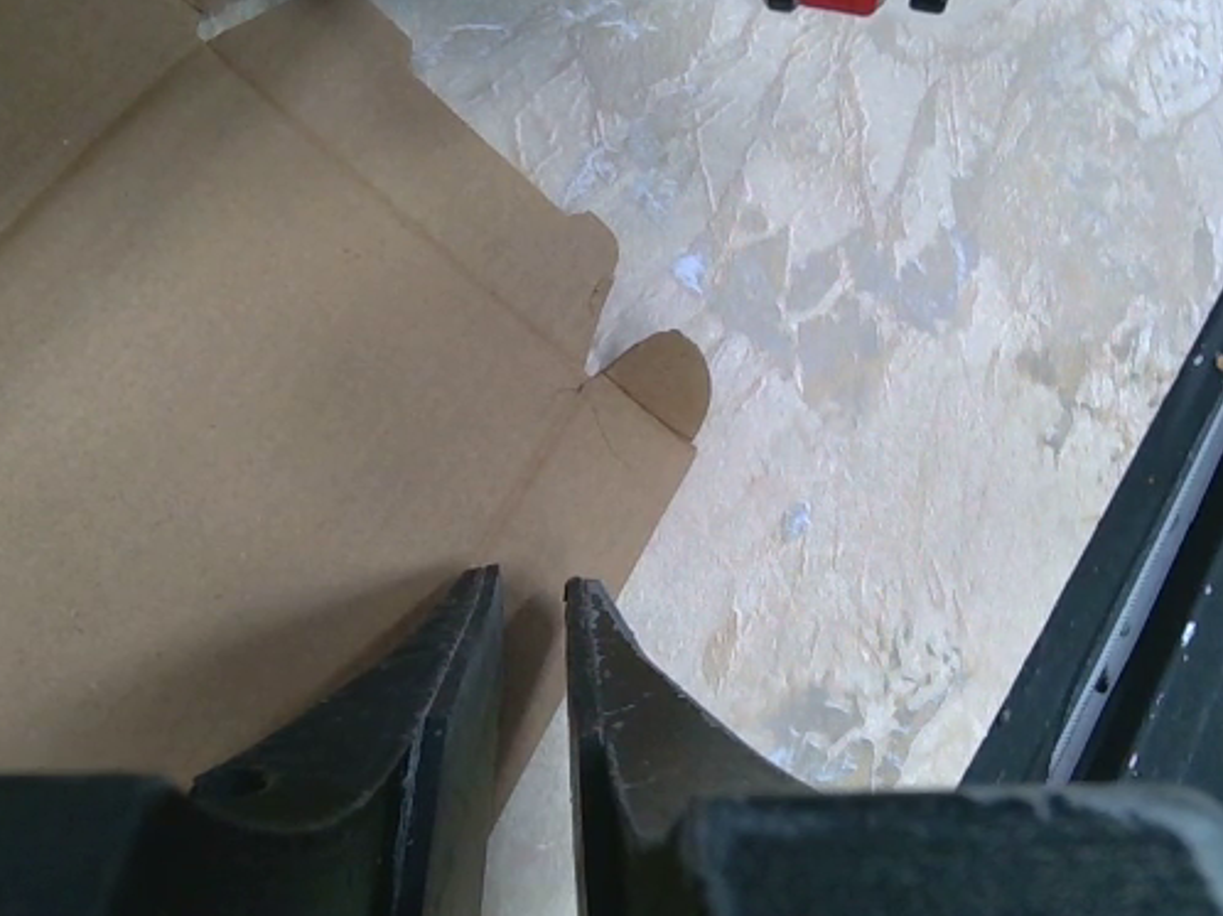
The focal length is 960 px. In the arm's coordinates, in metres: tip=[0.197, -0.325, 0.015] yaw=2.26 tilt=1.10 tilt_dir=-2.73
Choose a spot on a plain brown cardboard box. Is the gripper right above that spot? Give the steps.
Plain brown cardboard box: at (185, 345)
Where the gripper would land: (503, 599)
Error right in the picture ≈ -0.052 m
Error up in the picture ≈ 0.035 m
Picture right, in the arm's axes = (cos(yaw), sin(yaw)) = (cos(2.26), sin(2.26)) = (-0.636, 0.772)
Picture up, in the arm's axes = (-sin(yaw), cos(yaw)) = (-0.772, -0.636)
Move = error right × picture right + error up × picture up = -0.052 × (-0.636, 0.772) + 0.035 × (-0.772, -0.636) = (0.006, -0.062) m
Target = tip + move = (0.197, -0.325) + (0.006, -0.062) = (0.203, -0.387) m
Distance to move = √(0.006² + (-0.062)²) = 0.062 m
Lined up (within 0.02 m)? 0.062 ≥ 0.02, so no
